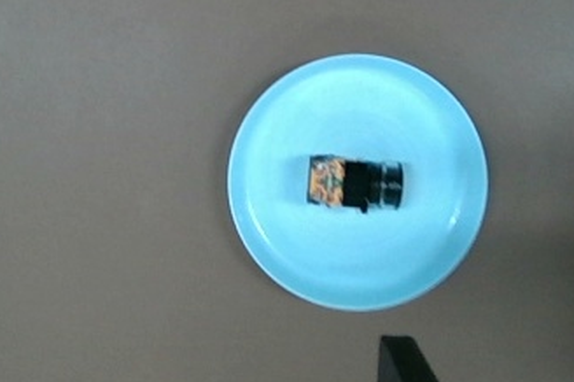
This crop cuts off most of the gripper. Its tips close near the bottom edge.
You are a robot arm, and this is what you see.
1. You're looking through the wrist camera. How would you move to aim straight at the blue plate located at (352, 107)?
0.107 meters right / 0.038 meters up
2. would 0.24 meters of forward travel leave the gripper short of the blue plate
yes
